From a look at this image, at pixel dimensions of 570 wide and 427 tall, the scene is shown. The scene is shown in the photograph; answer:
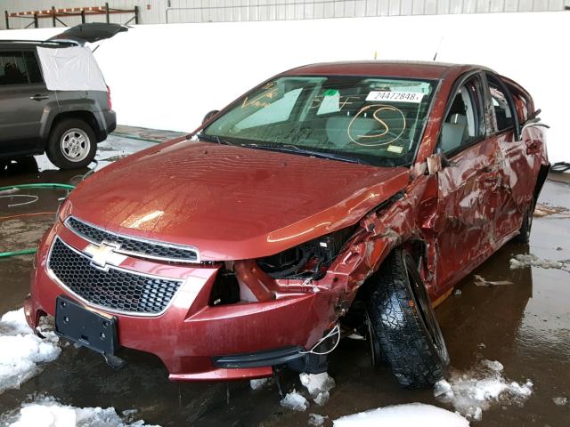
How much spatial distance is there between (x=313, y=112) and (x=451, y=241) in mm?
1192

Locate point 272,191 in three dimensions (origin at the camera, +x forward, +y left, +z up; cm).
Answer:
(269, 6, 10)

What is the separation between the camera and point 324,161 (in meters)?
3.15

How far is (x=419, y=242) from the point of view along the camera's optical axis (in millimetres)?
3059

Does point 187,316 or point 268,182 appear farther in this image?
point 268,182

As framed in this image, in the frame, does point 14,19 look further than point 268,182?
Yes

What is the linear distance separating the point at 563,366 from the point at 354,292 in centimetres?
154

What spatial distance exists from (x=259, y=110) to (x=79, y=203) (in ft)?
5.16

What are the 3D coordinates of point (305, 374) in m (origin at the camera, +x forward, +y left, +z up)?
(2.93, -0.11, -0.84)

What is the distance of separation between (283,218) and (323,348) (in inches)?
23.4

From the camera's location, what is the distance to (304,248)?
2.54 m

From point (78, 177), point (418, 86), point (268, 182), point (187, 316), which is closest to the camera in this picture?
point (187, 316)

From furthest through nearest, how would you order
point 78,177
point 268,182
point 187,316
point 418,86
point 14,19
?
point 14,19
point 78,177
point 418,86
point 268,182
point 187,316

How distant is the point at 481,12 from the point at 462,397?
7.84 meters

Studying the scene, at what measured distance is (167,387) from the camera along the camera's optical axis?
2865 millimetres

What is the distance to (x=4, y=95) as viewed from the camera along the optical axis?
7.11 metres

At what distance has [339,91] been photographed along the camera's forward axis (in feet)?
12.2

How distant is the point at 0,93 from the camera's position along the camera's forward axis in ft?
23.2

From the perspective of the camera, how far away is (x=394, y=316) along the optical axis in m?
2.65

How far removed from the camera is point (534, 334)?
3.54m

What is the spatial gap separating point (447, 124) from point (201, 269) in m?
1.89

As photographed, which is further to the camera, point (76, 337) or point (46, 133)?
point (46, 133)

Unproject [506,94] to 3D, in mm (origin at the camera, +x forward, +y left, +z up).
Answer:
(4324, -1690, 908)
